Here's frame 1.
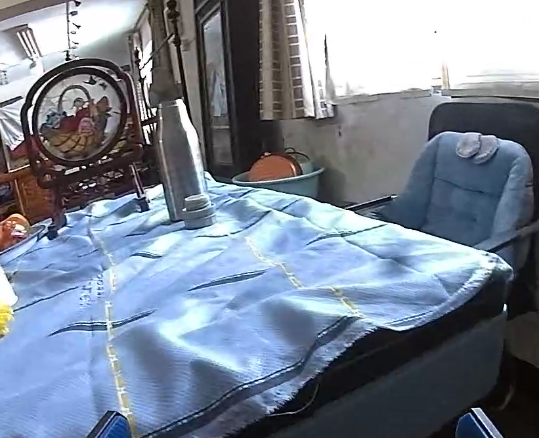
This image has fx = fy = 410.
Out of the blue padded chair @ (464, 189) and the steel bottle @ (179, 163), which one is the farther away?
blue padded chair
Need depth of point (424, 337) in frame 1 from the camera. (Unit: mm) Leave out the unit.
245
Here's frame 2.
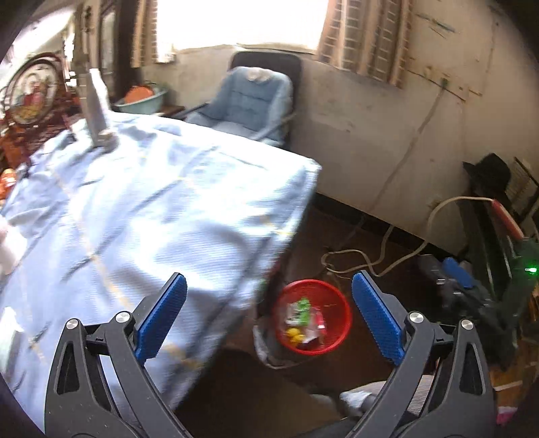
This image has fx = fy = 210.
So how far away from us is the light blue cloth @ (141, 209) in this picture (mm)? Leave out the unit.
221
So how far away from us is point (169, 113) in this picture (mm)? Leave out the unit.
1163
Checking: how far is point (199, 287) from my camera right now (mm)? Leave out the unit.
152
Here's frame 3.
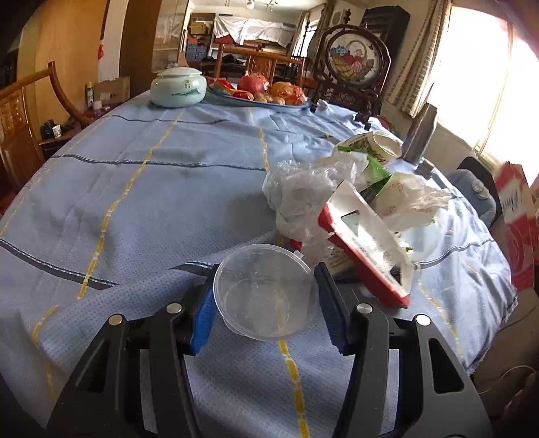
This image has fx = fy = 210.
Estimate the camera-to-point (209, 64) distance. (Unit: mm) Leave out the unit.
2978
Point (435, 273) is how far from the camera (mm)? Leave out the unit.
178
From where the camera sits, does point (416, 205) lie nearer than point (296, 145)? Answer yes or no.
yes
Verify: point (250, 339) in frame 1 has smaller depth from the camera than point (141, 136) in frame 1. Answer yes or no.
yes
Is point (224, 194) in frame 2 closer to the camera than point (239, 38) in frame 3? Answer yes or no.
yes
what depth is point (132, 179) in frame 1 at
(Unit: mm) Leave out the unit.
836
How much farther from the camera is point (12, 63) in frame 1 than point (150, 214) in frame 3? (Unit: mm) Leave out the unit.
3565
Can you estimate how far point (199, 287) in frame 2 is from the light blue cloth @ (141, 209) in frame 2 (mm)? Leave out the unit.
139
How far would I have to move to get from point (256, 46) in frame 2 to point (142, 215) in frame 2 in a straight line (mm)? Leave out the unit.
1051
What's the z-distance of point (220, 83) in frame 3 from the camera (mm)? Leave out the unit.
463
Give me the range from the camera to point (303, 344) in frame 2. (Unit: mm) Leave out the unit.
522
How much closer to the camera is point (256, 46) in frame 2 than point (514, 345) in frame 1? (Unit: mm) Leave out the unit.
237
